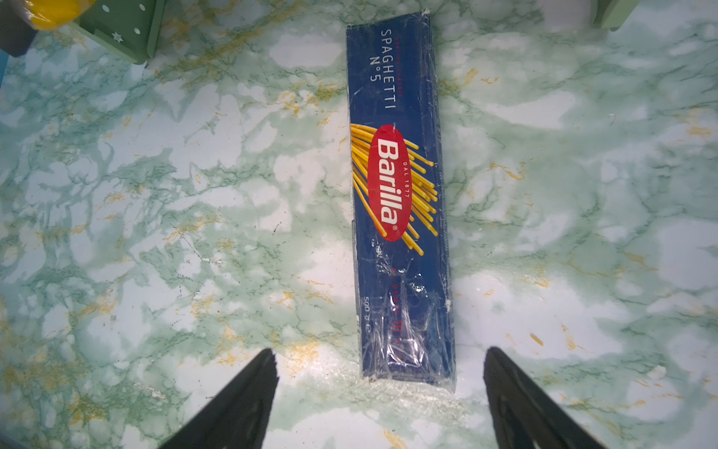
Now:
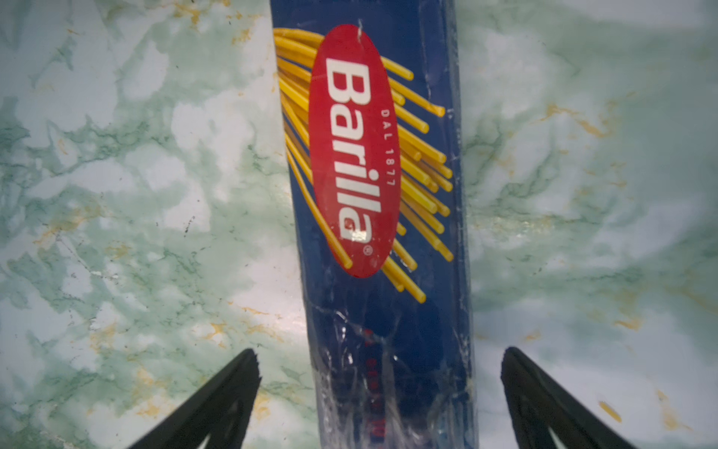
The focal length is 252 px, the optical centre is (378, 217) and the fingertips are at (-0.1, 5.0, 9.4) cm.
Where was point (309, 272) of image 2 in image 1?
[363, 241]
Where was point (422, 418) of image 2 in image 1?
[421, 319]
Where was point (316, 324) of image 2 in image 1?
[365, 269]
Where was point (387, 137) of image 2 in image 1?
[406, 174]
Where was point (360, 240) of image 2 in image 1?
[391, 222]
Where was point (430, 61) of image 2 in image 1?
[426, 141]
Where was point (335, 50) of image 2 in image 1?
[382, 135]
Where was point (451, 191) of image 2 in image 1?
[437, 201]
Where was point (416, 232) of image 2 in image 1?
[419, 220]
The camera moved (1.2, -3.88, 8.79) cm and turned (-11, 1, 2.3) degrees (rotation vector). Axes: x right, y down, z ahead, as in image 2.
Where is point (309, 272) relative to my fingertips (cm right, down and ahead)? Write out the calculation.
Match in image 1: (363, 241)
Lens distortion: small
Without the rotation = (363, 241) rotated by (11, -1, -2.3) degrees = (359, 193)
Shift in y = 193 − 272 = -79 px
Pixels from centre = 193 − 217 = -24 px
Depth = (focal length × move down − pixels from centre × move ahead) ÷ shift = (252 × (-3.88) − (-24) × 8.79) ÷ (-79) = (-977.76 − (-210.96)) ÷ (-79) = -766.8 ÷ (-79) = 9.7 cm
Right of the camera = (x − centre x) × depth ÷ focal length = (309 − 378) × 9.7 ÷ 252 = -2.7 cm
Down from the camera = (y − centre y) × depth ÷ focal length = (272 − 217) × 9.7 ÷ 252 = 2.1 cm
From the fingertips = (right, down, depth) − fingertips = (-2.7, 2.1, 9.7) − (-0.1, 5.0, 9.4) = (-2.6, -2.9, 0.3) cm
Is that point where the fingertips would close? no
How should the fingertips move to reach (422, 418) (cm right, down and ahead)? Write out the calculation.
Match in image 1: (421, 319)
Lens distortion: small
Without the rotation = (421, 319) rotated by (11, -1, -2.3) degrees = (417, 264)
Shift in y = 264 − 418 = -154 px
Pixels from centre = 264 − 217 = 47 px
Depth = (focal length × move down − pixels from centre × move ahead) ÷ shift = (252 × (-3.88) − 47 × 8.79) ÷ (-154) = (-977.76 − 413.13) ÷ (-154) = -1390.89 ÷ (-154) = 9.0 cm
Right of the camera ≈ 1.5 cm
Down from the camera ≈ 6.8 cm
From the fingertips = (right, down, depth) − fingertips = (1.5, 6.8, 9.0) − (-0.1, 5.0, 9.4) = (1.6, 1.8, -0.4) cm
Is that point where the fingertips would close? maybe
